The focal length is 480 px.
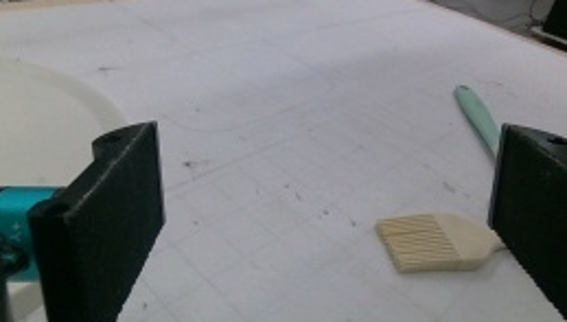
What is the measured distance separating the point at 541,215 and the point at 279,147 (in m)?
0.20

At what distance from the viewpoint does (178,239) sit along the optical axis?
0.20 meters

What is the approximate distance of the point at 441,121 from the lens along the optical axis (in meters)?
0.34

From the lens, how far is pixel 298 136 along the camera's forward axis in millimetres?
291

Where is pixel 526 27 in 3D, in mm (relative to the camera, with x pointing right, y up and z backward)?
(1599, 880, -3068)

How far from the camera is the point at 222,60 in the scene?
0.36 metres

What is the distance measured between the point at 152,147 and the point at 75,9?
354mm

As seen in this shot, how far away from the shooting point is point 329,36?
45.3cm

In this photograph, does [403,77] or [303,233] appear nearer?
[303,233]

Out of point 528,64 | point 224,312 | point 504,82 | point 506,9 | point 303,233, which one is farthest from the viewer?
point 506,9

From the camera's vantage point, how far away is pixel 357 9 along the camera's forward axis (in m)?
0.55

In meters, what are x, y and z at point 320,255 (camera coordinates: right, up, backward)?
(0.016, -0.041, -0.212)

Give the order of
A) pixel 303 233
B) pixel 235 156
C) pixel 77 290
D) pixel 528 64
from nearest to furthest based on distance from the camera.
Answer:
pixel 77 290 → pixel 303 233 → pixel 235 156 → pixel 528 64

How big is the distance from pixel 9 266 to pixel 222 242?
0.14 metres

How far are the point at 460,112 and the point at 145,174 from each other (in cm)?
31.4

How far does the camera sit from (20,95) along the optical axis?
0.25 meters

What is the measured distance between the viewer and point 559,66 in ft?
1.68

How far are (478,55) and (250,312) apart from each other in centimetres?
40.8

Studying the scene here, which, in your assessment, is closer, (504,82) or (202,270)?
(202,270)

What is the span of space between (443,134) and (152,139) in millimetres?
266

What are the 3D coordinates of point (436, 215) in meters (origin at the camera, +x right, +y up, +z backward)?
(0.075, -0.027, -0.235)

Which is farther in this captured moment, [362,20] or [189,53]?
[362,20]

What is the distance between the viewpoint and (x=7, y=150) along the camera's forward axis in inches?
8.46
